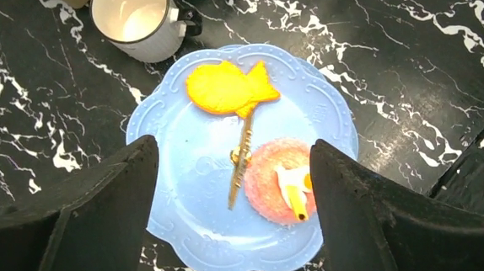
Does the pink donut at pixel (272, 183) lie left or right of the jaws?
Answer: Right, as far as I can tell.
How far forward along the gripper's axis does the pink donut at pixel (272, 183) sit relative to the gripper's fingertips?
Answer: Around 0.8 in to go.
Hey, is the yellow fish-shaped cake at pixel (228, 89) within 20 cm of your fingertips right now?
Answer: Yes.
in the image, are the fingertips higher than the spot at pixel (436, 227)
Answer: Yes.
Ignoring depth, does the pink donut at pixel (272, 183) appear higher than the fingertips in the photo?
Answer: No.
